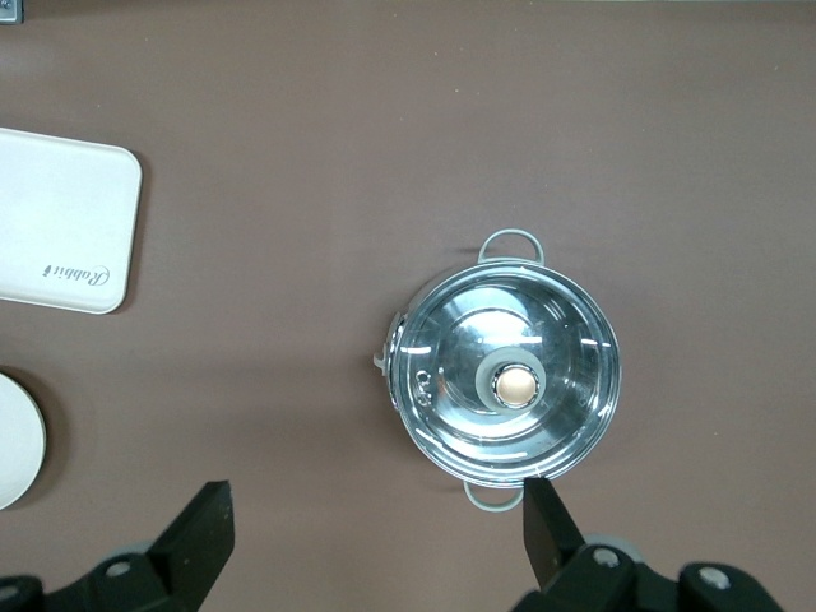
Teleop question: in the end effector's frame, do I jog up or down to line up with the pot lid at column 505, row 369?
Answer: down
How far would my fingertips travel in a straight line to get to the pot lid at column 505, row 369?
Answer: 31.9 centimeters
